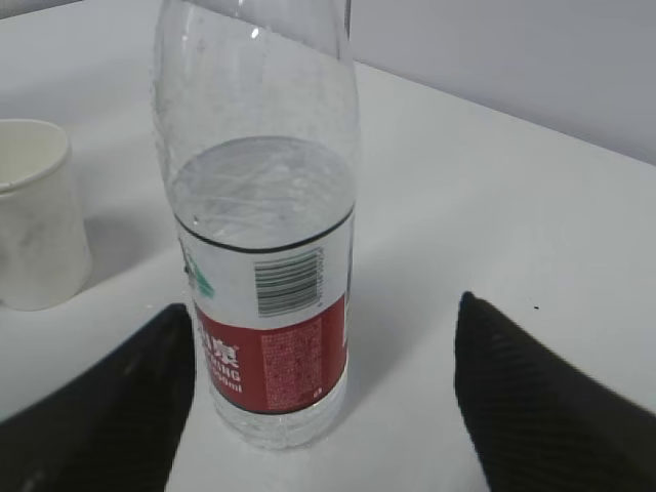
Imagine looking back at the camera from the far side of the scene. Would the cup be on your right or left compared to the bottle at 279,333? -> right
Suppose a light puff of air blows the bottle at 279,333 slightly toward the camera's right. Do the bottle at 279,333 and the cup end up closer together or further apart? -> further apart
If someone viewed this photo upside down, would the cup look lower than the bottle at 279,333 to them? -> yes
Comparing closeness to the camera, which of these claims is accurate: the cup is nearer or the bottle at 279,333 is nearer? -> the bottle is nearer
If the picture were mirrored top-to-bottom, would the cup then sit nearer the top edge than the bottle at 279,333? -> no
